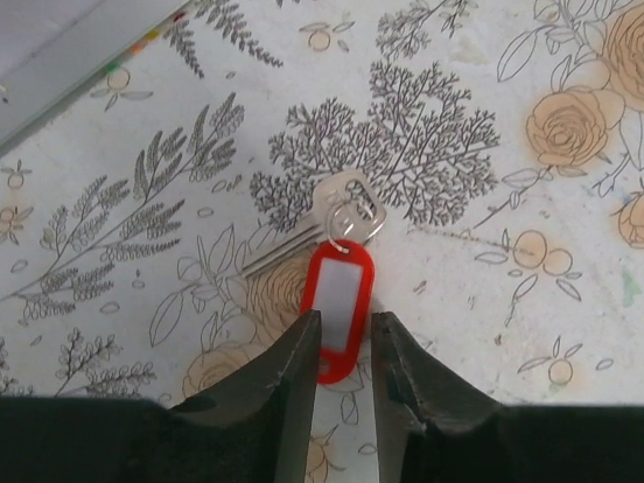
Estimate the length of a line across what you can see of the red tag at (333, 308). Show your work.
Physical size: about 4.7 cm
Opposite edges: (318, 381), (348, 242)
Size in pixels = sqrt((348 - 318)^2 + (381 - 242)^2) = 142 px
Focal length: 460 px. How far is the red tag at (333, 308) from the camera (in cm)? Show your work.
Depth = focal length * physical size / size in pixels = 460 * 4.7 / 142 = 15.2 cm
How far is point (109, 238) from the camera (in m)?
0.160
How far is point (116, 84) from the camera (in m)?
0.162
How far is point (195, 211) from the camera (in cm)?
15.8
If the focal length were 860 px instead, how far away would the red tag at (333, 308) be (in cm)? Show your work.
Depth = focal length * physical size / size in pixels = 860 * 4.7 / 142 = 28.5 cm
